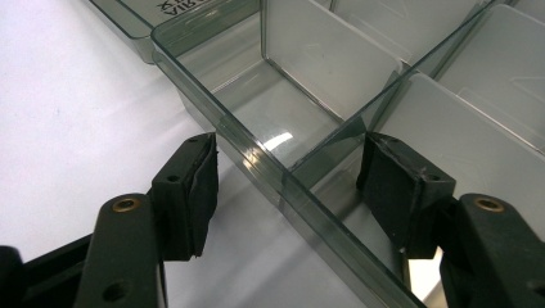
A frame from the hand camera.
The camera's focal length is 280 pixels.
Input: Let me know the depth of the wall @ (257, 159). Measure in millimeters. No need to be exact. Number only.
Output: 75
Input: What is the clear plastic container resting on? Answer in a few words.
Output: A white surface.
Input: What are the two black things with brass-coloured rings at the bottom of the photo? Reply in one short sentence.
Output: They are the fingers of a gripper.
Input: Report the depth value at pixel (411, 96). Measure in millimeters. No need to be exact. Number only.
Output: 85
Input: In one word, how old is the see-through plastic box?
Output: Unknown
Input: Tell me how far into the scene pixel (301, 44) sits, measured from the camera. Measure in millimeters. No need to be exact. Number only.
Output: 110
